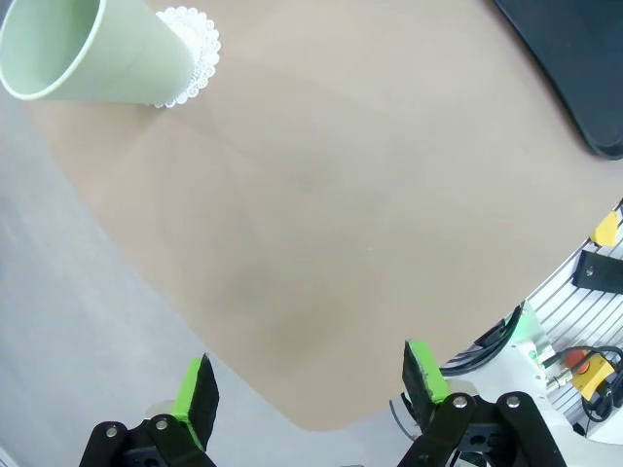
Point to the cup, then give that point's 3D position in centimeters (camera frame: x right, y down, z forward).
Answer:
(89, 50), at (-10.4, -8.7, 12.5)

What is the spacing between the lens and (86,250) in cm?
115.1

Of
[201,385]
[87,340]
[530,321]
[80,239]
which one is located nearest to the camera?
[201,385]

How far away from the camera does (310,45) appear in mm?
268

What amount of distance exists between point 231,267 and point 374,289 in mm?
132

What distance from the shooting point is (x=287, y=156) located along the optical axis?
0.955 feet

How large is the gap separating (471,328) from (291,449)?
51.93 inches

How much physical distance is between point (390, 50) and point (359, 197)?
0.432 ft

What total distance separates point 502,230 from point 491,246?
0.019 m

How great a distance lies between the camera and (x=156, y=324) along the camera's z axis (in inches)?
47.56

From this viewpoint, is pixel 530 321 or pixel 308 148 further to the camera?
pixel 530 321

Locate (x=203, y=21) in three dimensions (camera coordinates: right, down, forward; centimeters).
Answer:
(-9.5, -19.0, 26.3)

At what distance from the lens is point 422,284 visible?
12.41 inches

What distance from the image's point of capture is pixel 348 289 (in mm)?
318

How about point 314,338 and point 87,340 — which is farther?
point 87,340

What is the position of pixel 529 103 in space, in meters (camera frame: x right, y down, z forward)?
(0.203, -0.125, 0.271)

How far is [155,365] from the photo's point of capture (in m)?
1.249

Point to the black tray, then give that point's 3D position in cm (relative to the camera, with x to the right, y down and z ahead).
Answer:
[574, 58], at (26.8, -18.1, 25.3)

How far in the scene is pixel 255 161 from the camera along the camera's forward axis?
0.293m

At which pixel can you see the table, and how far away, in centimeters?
[341,195], 29.8 centimeters
